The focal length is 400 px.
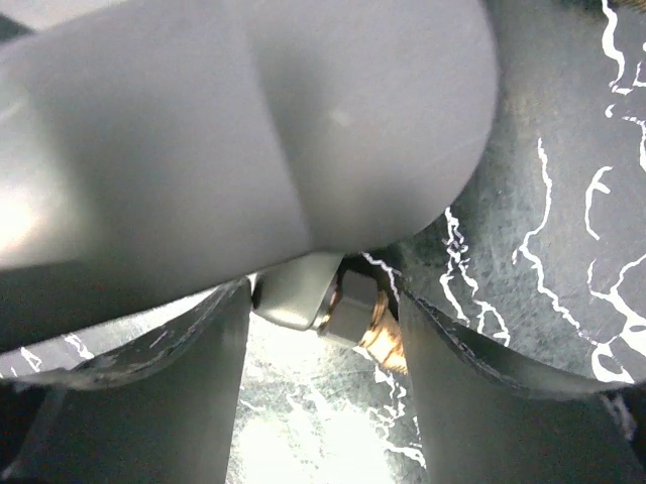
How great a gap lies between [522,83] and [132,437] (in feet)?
0.493

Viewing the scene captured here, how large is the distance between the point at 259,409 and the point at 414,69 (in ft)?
0.641

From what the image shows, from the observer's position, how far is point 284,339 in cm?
19.1

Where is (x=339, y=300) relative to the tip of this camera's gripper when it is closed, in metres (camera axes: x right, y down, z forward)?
(0.007, 0.002, 0.004)

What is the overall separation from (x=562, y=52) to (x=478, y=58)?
0.094 metres

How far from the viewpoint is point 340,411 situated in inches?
7.97

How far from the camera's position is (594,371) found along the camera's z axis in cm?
17.2

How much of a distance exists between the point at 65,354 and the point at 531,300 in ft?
0.789

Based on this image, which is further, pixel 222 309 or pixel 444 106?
pixel 222 309

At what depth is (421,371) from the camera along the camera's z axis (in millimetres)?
110

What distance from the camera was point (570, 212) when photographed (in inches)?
5.85

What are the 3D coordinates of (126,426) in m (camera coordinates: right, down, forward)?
(-0.031, 0.028, 0.061)

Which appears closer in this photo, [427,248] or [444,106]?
[444,106]

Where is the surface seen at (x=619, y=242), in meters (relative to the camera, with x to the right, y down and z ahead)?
(0.112, -0.001, 0.150)

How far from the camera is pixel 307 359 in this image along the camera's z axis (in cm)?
19.3

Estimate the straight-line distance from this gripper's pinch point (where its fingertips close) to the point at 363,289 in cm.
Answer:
1.8

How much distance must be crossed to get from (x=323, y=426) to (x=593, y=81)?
0.630 feet

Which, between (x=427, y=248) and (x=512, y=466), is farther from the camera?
(x=427, y=248)

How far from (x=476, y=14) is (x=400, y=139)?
21 mm

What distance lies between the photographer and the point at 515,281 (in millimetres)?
162

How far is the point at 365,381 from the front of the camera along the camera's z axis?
193 mm

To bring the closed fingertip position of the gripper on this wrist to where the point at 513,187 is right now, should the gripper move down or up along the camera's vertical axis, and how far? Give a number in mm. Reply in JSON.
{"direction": "up", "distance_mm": 42}

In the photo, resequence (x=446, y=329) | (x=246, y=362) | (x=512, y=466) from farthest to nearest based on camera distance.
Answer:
(x=246, y=362) > (x=446, y=329) > (x=512, y=466)

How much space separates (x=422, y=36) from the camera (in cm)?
5.9

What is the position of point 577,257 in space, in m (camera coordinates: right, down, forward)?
(0.099, 0.004, 0.155)

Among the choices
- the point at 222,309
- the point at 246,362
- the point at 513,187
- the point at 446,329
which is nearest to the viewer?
the point at 446,329

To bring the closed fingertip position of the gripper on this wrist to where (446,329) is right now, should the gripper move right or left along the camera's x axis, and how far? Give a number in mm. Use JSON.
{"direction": "right", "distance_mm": 32}
